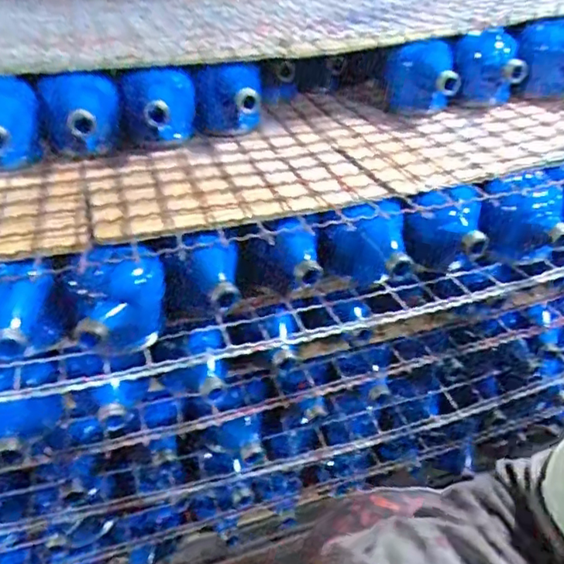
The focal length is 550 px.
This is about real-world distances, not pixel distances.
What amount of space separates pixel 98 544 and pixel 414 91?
657 mm

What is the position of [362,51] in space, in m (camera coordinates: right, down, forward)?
(0.094, -0.266, 0.636)

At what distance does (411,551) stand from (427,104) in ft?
1.770

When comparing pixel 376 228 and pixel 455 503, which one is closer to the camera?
pixel 455 503

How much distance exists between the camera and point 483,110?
2.315 ft

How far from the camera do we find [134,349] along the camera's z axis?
49.5cm

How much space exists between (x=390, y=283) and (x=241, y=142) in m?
0.238

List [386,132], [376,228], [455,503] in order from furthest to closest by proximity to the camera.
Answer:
[386,132], [376,228], [455,503]

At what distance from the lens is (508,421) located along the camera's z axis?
30.28 inches

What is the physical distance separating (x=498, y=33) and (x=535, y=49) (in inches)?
1.96

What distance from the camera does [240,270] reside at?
55.1 centimetres

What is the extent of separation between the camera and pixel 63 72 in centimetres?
54.0

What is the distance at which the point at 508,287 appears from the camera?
573mm

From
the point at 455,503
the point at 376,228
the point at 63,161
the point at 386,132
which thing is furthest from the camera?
the point at 386,132

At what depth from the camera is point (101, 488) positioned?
62.3cm

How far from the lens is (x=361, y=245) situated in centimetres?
54.4

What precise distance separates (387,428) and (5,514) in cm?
45.2

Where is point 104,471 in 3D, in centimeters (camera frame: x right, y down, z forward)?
(-19.8, 21.1, 61.1)

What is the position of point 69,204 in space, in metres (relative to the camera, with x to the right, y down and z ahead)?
(-0.197, -0.071, 0.508)

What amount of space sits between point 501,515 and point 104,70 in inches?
20.09

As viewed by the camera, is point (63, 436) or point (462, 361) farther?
point (462, 361)

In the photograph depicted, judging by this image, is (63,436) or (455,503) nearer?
(455,503)

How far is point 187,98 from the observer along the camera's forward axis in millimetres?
610
